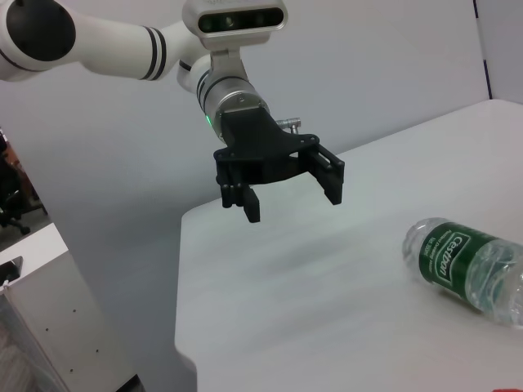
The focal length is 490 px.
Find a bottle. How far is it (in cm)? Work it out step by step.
Pixel: (466, 265)
Opposite edges: (458, 296), (481, 231)
Size in the image = √((481 - 458)² + (296 - 231)²) = 69 px
Physical size ≈ 5.8 cm
Depth = focal length · physical size / size in the image = 490 · 5.8 / 69 = 41.2 cm
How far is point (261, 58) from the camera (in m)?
0.846
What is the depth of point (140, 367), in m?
0.998
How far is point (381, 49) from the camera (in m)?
0.862
